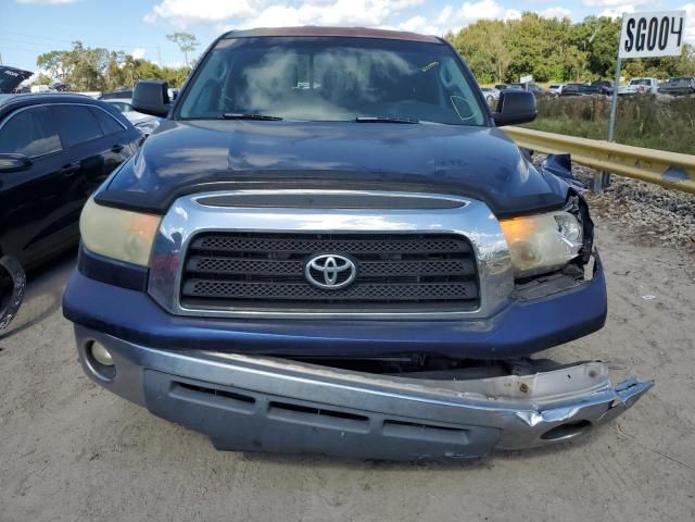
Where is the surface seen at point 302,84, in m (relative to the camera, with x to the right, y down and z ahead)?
(-0.26, -1.03, 3.62)

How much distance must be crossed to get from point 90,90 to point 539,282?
3217 inches

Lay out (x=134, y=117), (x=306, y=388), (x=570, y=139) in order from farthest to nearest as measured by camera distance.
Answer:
(x=134, y=117) > (x=570, y=139) > (x=306, y=388)

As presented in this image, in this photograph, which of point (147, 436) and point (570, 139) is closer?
point (147, 436)

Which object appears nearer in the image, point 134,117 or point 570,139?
point 570,139

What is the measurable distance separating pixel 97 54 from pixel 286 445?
288 ft

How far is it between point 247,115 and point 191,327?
5.17 ft

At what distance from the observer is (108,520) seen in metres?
2.36

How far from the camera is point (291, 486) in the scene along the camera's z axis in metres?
2.55

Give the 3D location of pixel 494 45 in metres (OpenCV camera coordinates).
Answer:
(18.64, -27.30, 78.19)

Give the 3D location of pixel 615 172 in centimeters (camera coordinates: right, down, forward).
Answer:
(339, -112, 782)

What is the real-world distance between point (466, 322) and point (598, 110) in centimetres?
1754

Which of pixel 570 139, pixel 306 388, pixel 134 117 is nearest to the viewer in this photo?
pixel 306 388

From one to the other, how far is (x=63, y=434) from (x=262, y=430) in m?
1.31

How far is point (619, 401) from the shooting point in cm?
225

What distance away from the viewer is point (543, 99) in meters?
23.3

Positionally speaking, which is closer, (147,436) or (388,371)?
(388,371)

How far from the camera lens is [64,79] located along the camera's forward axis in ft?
254

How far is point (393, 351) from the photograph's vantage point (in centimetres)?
214

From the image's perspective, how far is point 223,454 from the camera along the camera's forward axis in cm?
278

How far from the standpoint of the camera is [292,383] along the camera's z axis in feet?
6.92

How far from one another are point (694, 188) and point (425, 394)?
545 cm

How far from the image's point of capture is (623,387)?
2.33 m
